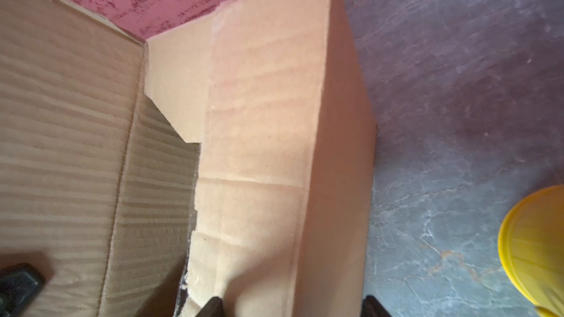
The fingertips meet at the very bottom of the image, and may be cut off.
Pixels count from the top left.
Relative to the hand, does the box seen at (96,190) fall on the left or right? For the box, it's left.
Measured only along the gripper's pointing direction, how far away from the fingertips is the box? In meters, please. I'd say 0.067 meters.
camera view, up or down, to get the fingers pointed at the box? Up, toward the box.
